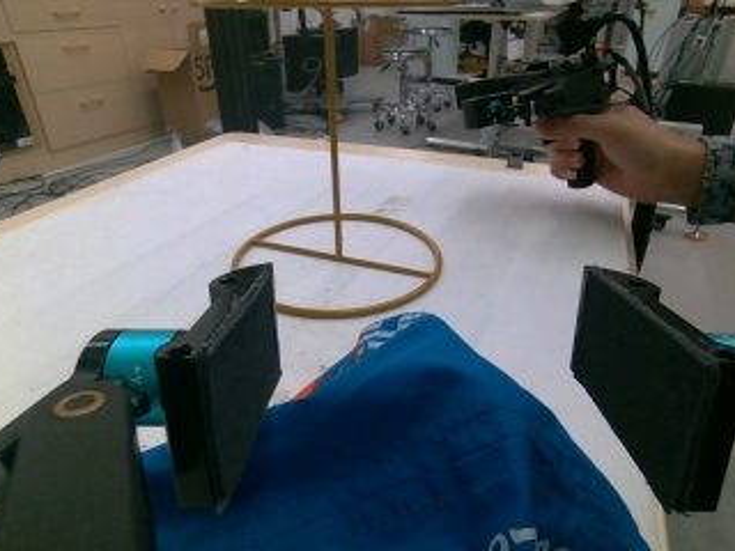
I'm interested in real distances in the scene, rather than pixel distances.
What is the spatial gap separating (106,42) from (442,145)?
1.933m

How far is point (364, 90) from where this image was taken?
12.885 ft

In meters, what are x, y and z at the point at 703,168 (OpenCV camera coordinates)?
(0.271, -0.086, 0.392)

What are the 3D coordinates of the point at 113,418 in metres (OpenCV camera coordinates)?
(-0.031, 0.018, 0.062)

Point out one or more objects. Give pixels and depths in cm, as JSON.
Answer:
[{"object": "blue cloth", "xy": [432, 458], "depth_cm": 16.5}]

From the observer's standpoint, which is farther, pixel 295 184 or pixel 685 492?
pixel 295 184

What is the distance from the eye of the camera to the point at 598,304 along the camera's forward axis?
0.096m

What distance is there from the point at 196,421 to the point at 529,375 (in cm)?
23.2

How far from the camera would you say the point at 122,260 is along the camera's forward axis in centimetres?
39.4

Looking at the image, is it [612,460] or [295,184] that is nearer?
[612,460]

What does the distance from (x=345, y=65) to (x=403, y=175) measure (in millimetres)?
3990

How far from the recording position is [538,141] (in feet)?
9.309

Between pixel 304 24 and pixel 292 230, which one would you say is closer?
pixel 292 230

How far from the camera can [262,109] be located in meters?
3.300

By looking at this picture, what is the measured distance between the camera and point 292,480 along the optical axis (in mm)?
168

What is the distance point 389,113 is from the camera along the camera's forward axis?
3.418 m

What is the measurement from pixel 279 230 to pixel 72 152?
9.178ft

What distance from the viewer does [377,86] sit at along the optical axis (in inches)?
162.46
